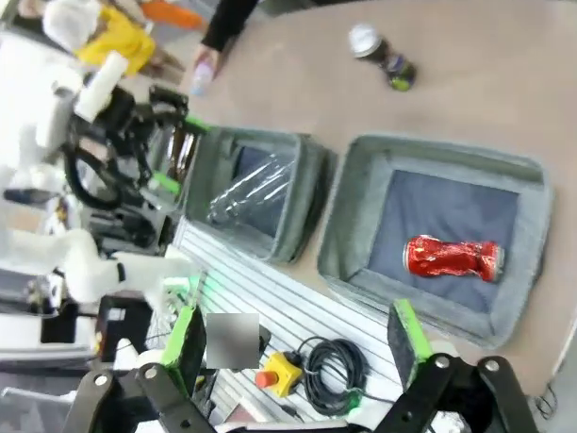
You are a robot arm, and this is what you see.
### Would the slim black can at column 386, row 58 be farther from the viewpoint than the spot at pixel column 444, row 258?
yes

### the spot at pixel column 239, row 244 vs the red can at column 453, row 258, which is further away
the spot at pixel column 239, row 244

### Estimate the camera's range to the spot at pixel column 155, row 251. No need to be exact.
roughly 253 centimetres

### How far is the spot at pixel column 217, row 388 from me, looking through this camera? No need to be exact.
roughly 82 centimetres

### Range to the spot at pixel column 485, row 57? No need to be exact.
roughly 44 centimetres

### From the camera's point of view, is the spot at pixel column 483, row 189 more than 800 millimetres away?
no

